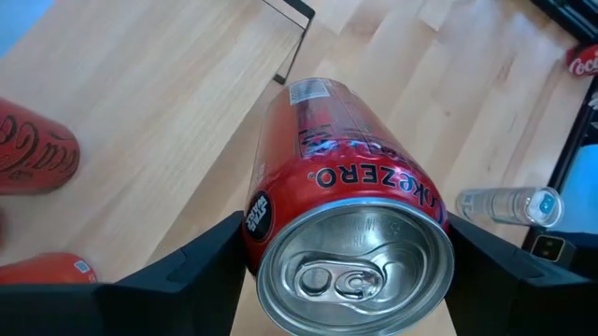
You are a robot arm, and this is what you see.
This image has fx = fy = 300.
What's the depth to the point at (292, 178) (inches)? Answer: Around 3.1 in.
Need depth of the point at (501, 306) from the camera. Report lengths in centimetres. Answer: About 6.3 cm from the camera.
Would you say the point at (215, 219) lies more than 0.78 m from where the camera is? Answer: no
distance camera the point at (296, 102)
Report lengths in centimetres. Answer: Roughly 13.0 cm.
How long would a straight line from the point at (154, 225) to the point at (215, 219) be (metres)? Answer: Approximately 0.154 m.
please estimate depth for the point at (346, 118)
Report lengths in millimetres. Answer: Close to 102 mm.
